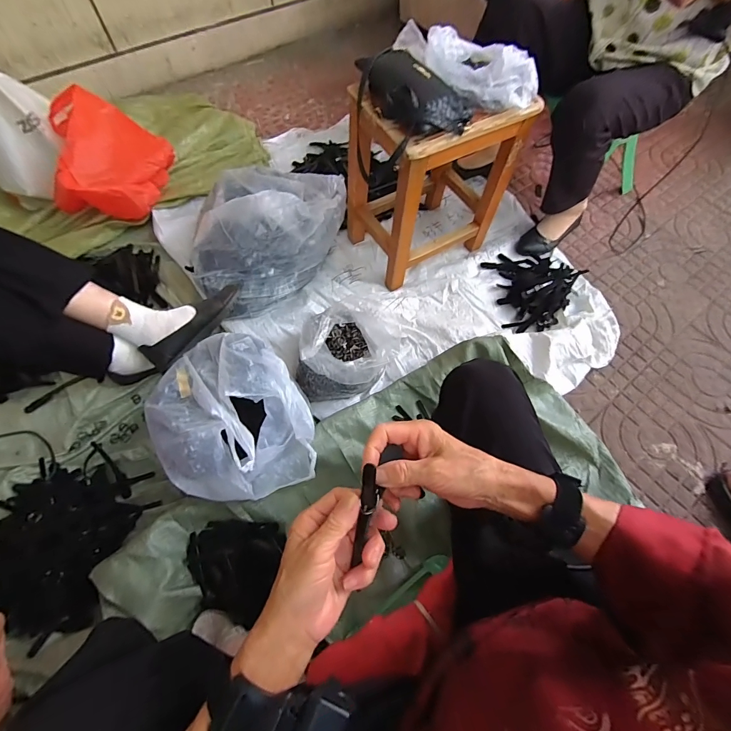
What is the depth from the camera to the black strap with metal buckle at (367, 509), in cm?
29.6
